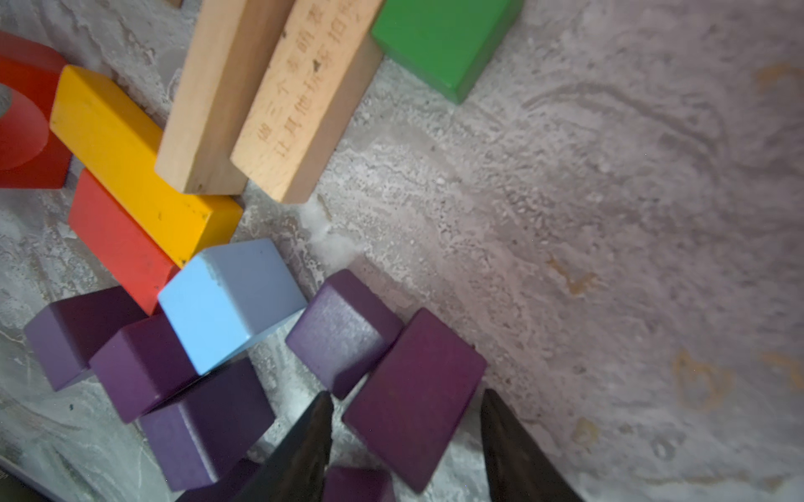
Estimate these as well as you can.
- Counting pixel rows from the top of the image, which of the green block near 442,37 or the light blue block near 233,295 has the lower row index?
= the green block
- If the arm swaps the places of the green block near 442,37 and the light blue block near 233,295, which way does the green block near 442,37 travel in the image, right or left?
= left
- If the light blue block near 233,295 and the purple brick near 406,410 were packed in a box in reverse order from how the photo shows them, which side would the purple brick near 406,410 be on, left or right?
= left
